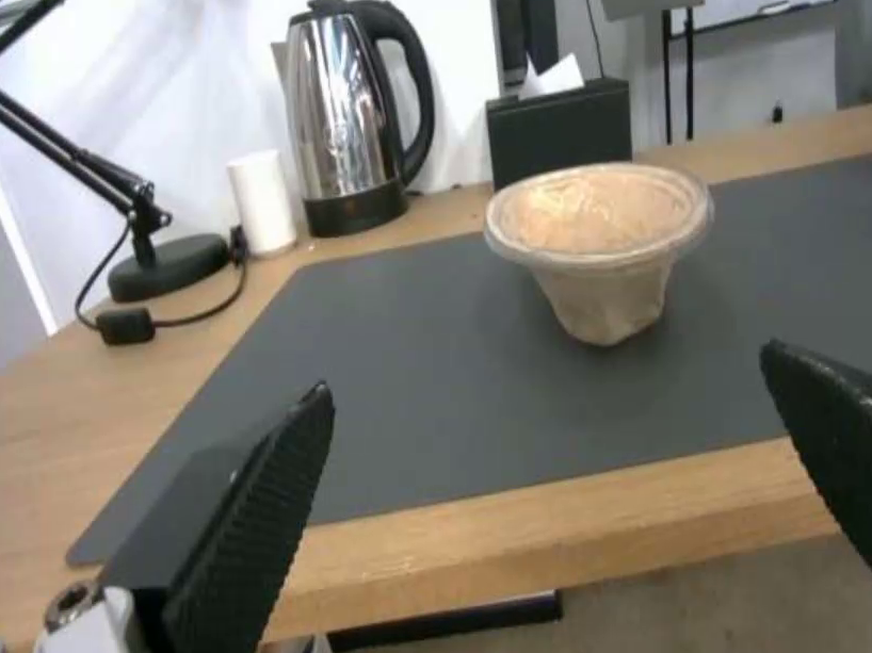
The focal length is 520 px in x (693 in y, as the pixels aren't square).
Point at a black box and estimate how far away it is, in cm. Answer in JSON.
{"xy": [566, 129], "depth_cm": 71.9}
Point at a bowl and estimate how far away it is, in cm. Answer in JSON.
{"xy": [598, 232], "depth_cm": 44.2}
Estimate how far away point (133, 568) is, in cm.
7.0
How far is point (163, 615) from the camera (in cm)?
6.7
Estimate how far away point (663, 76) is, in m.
2.663
